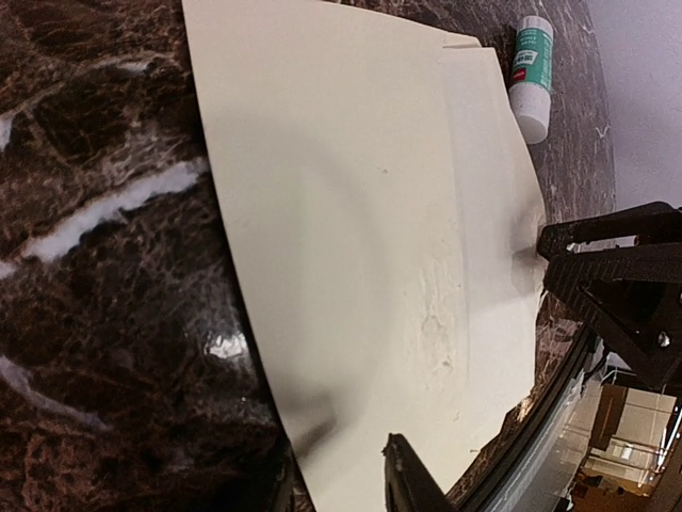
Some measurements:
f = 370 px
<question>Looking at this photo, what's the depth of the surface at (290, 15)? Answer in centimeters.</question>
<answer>approx. 8.2 cm</answer>
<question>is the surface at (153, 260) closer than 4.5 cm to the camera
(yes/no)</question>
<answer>no</answer>
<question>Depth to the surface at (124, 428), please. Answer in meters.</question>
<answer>approx. 0.066 m</answer>
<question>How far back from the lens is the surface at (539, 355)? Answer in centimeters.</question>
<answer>approx. 23.9 cm</answer>
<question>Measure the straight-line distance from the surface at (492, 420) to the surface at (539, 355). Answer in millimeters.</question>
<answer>approx. 85 mm</answer>
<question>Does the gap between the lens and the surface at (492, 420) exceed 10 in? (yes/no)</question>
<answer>no</answer>
